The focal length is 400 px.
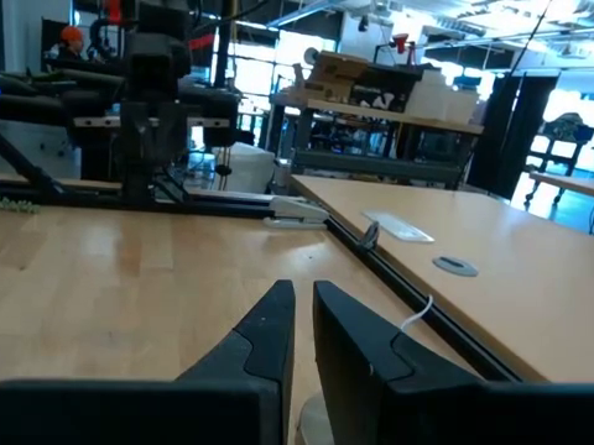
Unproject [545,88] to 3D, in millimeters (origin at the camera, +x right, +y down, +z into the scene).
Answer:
(2954, -1609, 5060)

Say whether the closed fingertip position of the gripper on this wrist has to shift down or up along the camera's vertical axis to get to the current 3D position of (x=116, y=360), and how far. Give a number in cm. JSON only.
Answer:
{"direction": "down", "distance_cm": 10.2}

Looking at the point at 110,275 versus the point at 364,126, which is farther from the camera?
the point at 364,126

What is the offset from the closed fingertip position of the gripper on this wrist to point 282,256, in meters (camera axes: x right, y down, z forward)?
(-0.025, 0.034, 0.516)

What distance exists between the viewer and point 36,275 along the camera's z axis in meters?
0.443

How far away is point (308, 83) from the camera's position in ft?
7.756

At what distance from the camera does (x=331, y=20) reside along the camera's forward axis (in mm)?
5787

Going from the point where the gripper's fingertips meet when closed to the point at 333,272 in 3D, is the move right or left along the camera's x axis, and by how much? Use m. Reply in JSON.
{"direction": "right", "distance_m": 0.051}

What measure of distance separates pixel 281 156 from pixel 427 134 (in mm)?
1010

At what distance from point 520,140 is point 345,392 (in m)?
5.991

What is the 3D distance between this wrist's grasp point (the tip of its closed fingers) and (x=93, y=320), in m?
0.352

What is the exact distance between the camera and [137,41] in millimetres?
414

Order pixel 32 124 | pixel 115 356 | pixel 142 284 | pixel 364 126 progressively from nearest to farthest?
pixel 115 356 → pixel 142 284 → pixel 32 124 → pixel 364 126

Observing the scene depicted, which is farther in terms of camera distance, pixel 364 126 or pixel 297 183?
pixel 364 126

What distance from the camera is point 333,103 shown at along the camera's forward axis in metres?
2.310

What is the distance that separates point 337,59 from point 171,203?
186.3cm

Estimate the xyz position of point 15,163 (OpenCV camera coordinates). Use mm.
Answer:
(-467, -98, 624)

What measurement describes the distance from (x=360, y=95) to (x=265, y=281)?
2273 millimetres

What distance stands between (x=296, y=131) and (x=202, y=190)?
1669 millimetres

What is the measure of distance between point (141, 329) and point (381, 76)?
8.039ft

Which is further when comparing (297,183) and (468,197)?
(468,197)

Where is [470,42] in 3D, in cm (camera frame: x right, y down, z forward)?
(244.5, -255.4, 590.7)

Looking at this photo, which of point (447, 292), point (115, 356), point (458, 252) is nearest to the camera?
point (115, 356)

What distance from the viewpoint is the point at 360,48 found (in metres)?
5.926

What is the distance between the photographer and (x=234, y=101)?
464 millimetres

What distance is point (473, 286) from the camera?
639mm

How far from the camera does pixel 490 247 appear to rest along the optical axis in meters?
0.856
